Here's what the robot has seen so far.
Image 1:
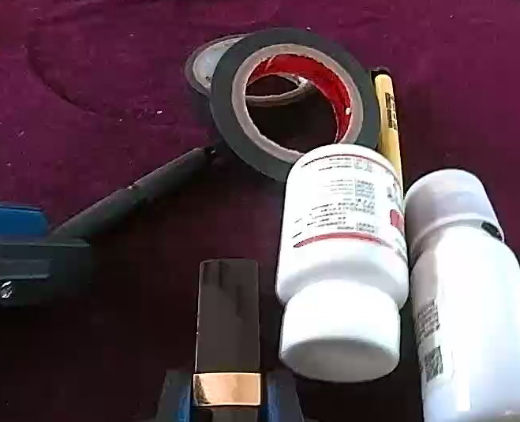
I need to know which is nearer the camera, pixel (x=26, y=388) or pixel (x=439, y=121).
Pixel (x=26, y=388)
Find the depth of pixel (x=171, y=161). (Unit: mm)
171mm
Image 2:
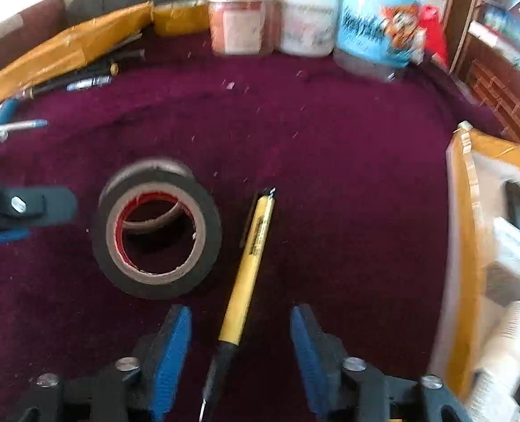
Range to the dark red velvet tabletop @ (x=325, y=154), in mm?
197mm
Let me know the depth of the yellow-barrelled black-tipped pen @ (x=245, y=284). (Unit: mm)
126mm
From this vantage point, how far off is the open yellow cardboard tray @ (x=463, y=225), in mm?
140mm
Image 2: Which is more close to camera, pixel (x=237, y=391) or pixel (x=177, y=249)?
Pixel (x=237, y=391)
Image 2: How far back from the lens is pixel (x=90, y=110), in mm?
234mm
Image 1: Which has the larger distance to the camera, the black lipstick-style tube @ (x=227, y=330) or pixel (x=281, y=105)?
Pixel (x=281, y=105)
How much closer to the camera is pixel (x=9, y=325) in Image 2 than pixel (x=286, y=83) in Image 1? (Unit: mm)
95mm
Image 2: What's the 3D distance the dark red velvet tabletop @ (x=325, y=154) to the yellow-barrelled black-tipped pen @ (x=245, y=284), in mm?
118mm
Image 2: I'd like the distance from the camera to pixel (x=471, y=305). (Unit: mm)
96mm
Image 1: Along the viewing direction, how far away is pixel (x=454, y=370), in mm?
101mm
